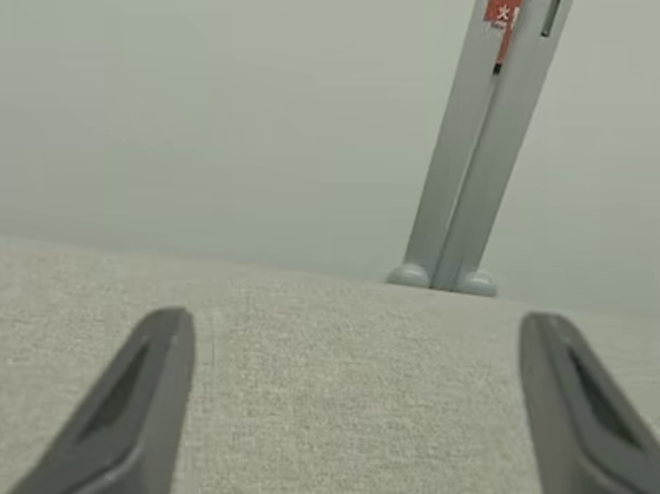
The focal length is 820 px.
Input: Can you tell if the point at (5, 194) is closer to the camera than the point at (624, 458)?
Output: nope
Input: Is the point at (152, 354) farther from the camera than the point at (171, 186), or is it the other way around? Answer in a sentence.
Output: Comparing the point at (152, 354) with the point at (171, 186), the object at greater depth is the point at (171, 186).
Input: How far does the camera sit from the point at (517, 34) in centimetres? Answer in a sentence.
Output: Measured from the camera, the point at (517, 34) is 68.1 cm away.
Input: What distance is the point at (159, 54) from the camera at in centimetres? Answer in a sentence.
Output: Seen from the camera, the point at (159, 54) lies at a depth of 65.7 cm.
